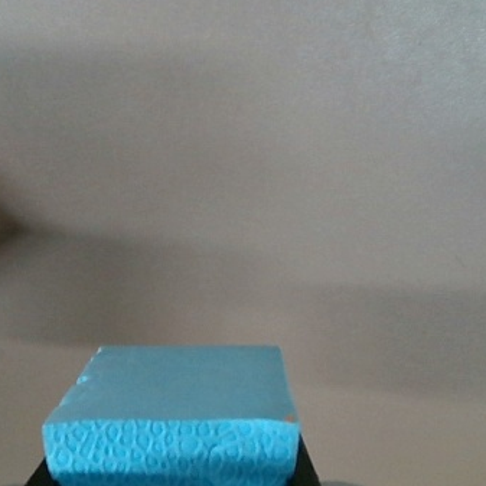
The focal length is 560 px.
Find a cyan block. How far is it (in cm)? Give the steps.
Position in the image: (172, 442)
Opposite edges: (51, 468), (293, 468)
Span in the image = 293 - 51 = 242 px
Actual span: about 5.6 cm
Depth = focal length * actual span / span in the image = 560 * 5.6 / 242 = 13.0 cm
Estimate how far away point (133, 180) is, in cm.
28.8
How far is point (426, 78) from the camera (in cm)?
26.0
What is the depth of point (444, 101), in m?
0.263
